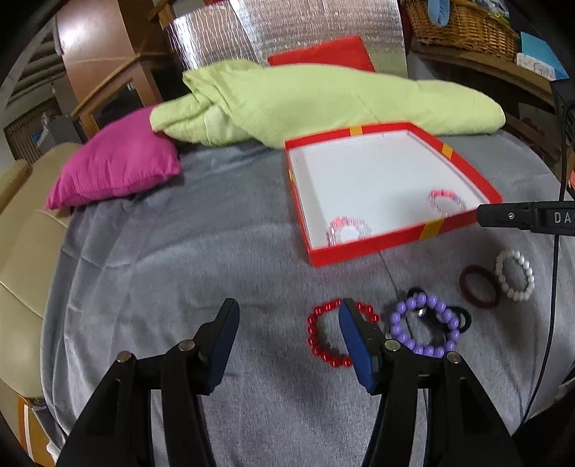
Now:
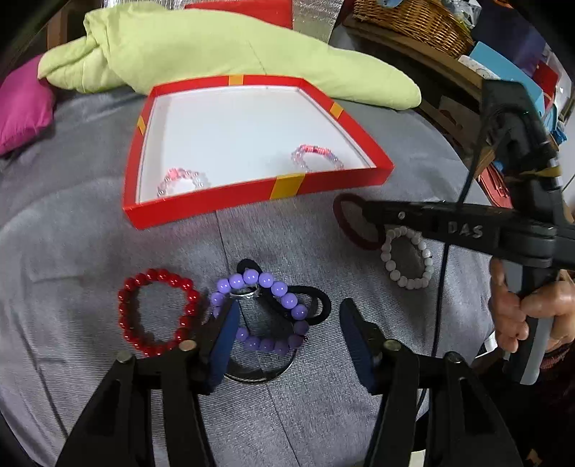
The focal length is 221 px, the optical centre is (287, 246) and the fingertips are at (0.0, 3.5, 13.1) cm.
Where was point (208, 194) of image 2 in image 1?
[376, 239]
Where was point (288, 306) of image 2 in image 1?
[445, 320]
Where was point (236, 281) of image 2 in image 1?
[410, 303]
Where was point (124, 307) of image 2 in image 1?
[312, 329]
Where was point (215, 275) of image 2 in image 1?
[388, 301]
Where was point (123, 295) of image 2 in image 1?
[312, 320]
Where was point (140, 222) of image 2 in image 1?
[319, 262]
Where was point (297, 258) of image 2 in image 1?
[445, 285]
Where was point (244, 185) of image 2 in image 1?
[402, 230]
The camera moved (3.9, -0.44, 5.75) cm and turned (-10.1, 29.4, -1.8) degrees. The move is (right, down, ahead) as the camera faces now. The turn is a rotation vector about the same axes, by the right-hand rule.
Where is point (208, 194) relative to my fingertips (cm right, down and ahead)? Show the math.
Same point in image 1: (376, 239)
Lens distortion: too large to triangulate
Depth ≈ 15.6 cm
Right of the camera ≈ -5.9 cm
Down from the camera ≈ -3.9 cm
Offset = (right, down, depth) - fingertips = (-5.9, -3.9, 15.6) - (0.0, 3.5, 13.1) = (-5.9, -7.4, 2.5) cm
Would closing now pinch that exact spot? no
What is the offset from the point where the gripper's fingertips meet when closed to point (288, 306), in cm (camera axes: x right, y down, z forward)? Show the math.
Same point in image 1: (445, 320)
Lens distortion: too large to triangulate
Depth ≈ 12.4 cm
Right of the camera = (x - centre x) × depth / focal length = (288 - 287) × 12.4 / 221 = 0.1 cm
Down from the camera = (y - centre y) × depth / focal length = (306 - 246) × 12.4 / 221 = 3.4 cm
Offset = (right, down, depth) - fingertips = (0.1, 3.4, 12.4) - (0.0, 3.5, 13.1) = (0.1, -0.1, -0.7) cm
Would closing now pinch that exact spot? yes
